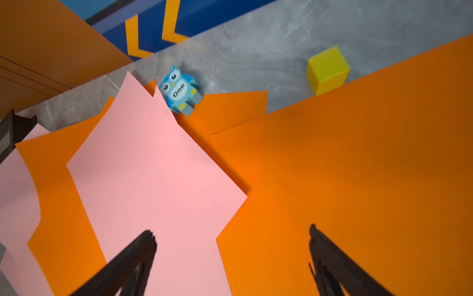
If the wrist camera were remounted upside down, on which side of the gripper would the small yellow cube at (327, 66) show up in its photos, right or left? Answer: left
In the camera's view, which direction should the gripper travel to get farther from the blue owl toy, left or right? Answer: right
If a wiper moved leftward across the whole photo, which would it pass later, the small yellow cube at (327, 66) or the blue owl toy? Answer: the blue owl toy
